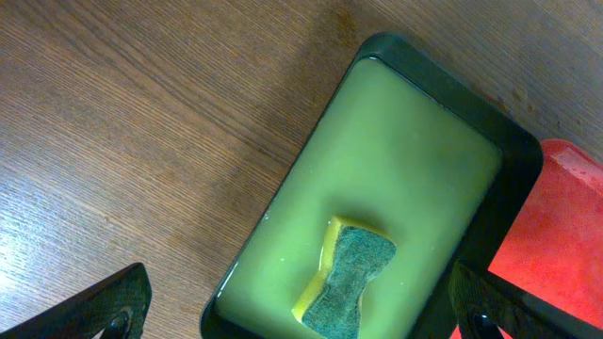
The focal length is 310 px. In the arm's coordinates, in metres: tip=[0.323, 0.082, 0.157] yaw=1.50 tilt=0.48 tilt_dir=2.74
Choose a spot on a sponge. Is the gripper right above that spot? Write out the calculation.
Sponge: at (359, 250)
Going straight down, the gripper lands at: (269, 209)
Error right in the picture ≈ 0.071 m
Error up in the picture ≈ -0.031 m
Picture right, in the arm's axes = (cos(yaw), sin(yaw)) = (cos(1.50), sin(1.50)) = (0.071, 0.997)
Picture up, in the arm's axes = (-sin(yaw), cos(yaw)) = (-0.997, 0.071)
Move = error right * picture right + error up * picture up = 0.071 * (0.071, 0.997) + (-0.031) * (-0.997, 0.071) = (0.036, 0.069) m
Goal = tip + move = (0.323, 0.082) + (0.036, 0.069) = (0.359, 0.151) m
Length of the move = sqrt(0.036^2 + 0.069^2) = 0.078 m
Lined up (within 0.02 m)? 0.078 >= 0.02, so no
